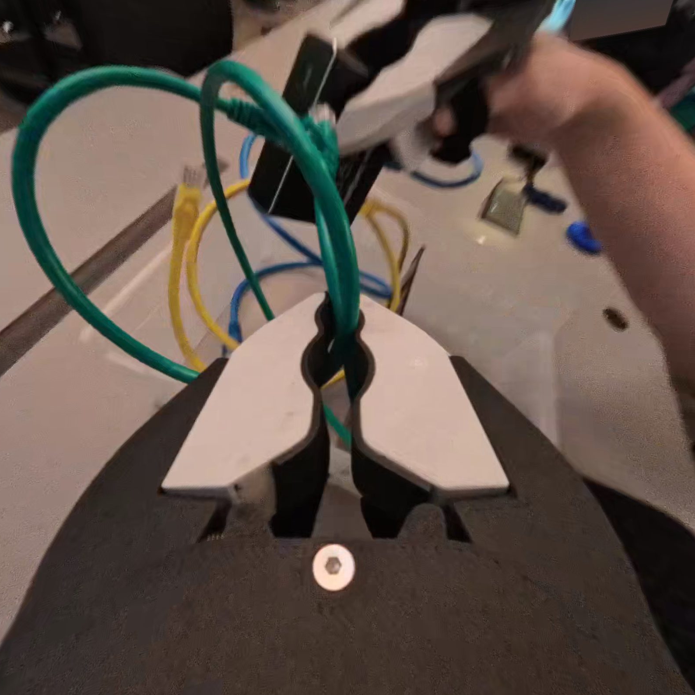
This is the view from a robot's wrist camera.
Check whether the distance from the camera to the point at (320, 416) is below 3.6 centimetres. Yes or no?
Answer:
No.
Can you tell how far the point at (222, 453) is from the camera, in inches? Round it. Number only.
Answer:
3
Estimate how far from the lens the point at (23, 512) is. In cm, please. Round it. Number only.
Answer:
20
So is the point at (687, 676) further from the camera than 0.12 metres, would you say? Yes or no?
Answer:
Yes.
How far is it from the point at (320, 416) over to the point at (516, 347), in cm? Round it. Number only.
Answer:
32
